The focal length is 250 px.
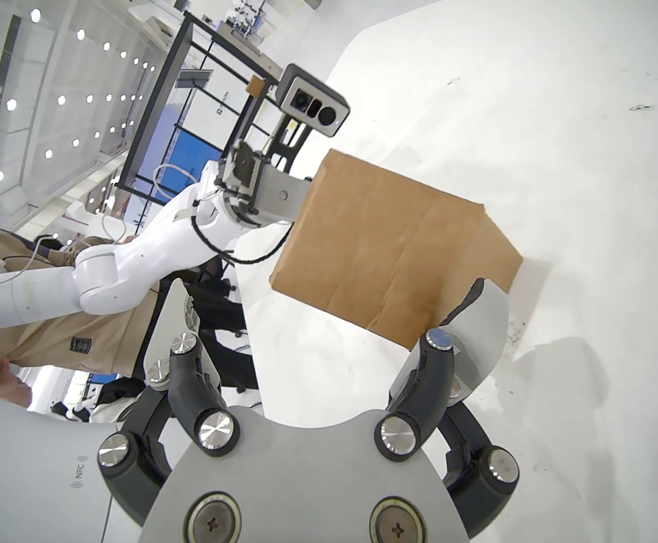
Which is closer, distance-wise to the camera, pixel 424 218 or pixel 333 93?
pixel 424 218

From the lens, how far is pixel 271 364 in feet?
1.225

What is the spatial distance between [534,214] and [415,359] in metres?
0.166

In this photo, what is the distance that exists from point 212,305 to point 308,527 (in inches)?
33.75

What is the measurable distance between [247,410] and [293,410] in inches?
10.89

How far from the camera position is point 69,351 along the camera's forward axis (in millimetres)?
580

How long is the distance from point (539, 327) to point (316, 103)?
0.249 m

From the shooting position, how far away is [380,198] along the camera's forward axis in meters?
0.130

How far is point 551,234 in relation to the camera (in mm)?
149

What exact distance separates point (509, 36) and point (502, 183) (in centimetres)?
16.7

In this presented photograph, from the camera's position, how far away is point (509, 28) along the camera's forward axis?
8.32 inches

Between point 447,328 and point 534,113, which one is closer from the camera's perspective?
point 447,328

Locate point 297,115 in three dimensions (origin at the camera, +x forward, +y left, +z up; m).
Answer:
(0.231, 0.014, 0.142)

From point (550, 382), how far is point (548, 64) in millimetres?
248

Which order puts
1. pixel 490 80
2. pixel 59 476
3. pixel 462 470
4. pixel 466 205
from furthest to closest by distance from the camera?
1. pixel 59 476
2. pixel 490 80
3. pixel 466 205
4. pixel 462 470

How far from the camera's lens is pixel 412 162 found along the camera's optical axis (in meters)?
0.271

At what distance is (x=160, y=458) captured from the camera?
0.220 feet

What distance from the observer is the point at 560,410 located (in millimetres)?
122

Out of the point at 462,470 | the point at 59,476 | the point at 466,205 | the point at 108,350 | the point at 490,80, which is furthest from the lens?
the point at 108,350

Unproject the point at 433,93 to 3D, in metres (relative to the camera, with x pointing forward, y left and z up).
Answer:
(0.273, -0.143, 0.201)

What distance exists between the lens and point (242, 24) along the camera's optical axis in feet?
10.073

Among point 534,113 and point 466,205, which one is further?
point 534,113

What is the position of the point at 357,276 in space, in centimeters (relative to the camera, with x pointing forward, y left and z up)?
(13.3, -2.3, -0.7)
